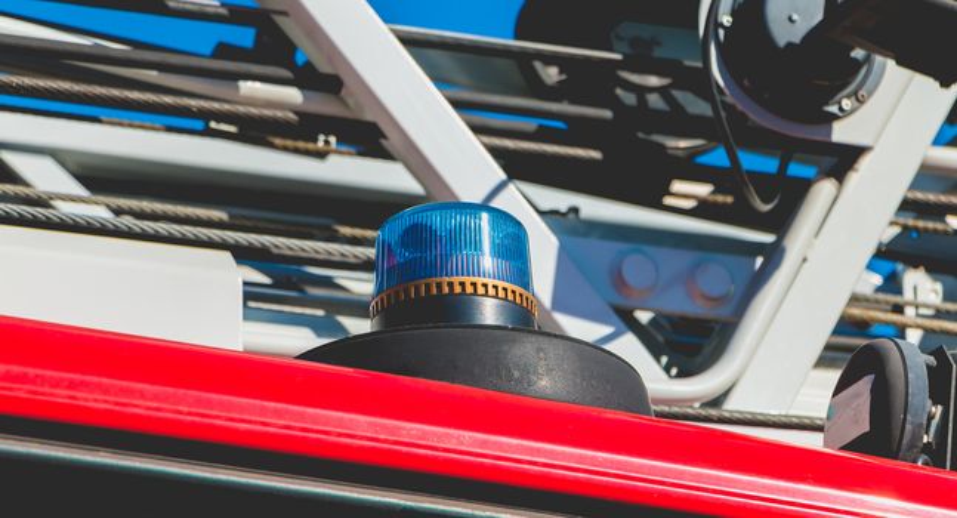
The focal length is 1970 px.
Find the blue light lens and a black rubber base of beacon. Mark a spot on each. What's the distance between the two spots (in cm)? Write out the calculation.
Blue light lens: pixel (451, 246), depth ≈ 179.3 cm
Black rubber base of beacon: pixel (497, 363), depth ≈ 167.1 cm
Gap across the image ≈ 10.8 cm
Depth gap = 179.3 - 167.1 = 12.2 cm
Distance = sqrt(gap across the image^2 + depth gap^2) = sqrt(10.8^2 + 12.2^2) = 16.3 cm
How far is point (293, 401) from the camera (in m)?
1.428
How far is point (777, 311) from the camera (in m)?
2.454
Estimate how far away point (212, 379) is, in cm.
142.9
